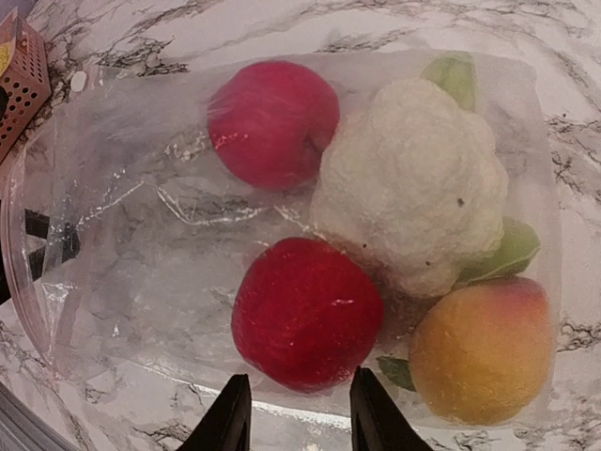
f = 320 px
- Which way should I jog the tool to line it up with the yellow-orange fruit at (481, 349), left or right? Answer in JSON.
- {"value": "right"}
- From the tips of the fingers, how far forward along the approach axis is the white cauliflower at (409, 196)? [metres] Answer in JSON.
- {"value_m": 0.063}
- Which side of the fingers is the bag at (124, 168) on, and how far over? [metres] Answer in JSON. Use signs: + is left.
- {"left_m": 0.151}
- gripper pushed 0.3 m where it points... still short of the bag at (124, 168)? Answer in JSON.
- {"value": false}
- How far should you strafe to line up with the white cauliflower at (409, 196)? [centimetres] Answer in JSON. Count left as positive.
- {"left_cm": -4.8}
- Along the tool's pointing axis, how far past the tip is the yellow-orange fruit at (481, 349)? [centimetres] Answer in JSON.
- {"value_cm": 1.5}
